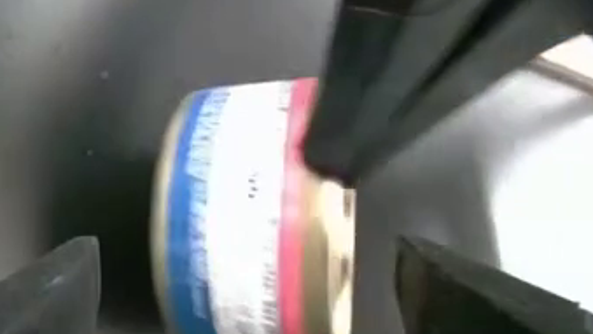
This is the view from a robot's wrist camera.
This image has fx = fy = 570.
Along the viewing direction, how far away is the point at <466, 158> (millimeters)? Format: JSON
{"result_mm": 344}
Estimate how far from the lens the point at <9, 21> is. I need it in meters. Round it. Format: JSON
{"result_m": 0.17}
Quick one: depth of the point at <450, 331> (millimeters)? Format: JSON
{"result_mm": 93}
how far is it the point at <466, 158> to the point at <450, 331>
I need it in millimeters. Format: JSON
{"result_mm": 262}
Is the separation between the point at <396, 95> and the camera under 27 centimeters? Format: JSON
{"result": true}
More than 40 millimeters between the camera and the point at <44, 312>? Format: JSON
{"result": true}
